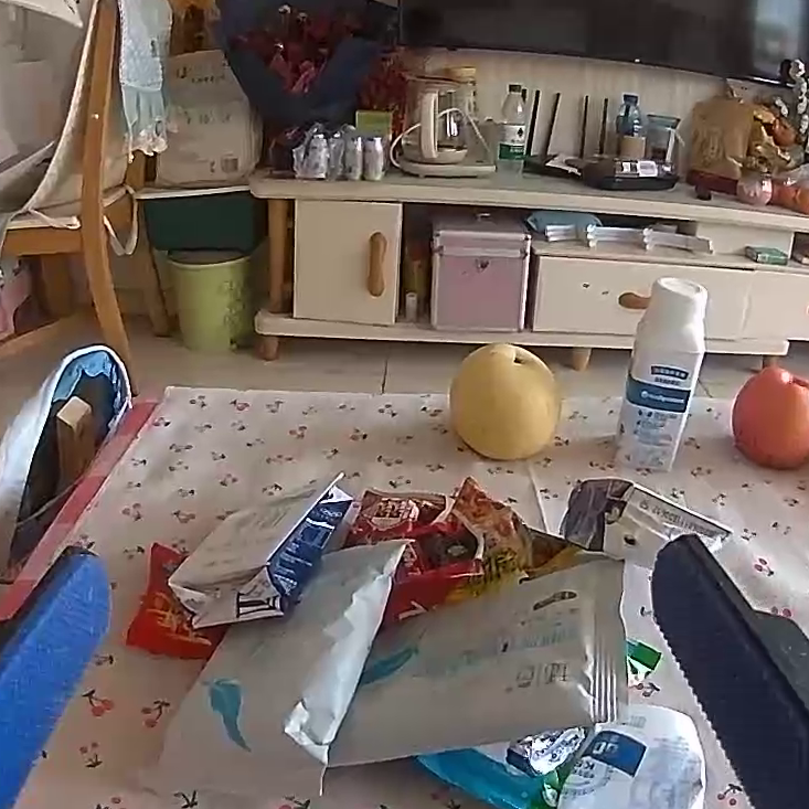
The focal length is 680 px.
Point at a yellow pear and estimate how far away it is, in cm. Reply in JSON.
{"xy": [503, 403], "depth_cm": 45.5}
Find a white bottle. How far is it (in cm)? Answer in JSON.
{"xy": [661, 375], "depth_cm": 43.5}
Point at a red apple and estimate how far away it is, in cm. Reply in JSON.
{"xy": [779, 417], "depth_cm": 44.5}
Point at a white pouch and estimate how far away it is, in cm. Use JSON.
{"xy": [628, 798], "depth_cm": 21.6}
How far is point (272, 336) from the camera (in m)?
1.631
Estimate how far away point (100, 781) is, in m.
0.233
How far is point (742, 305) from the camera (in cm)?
149.4
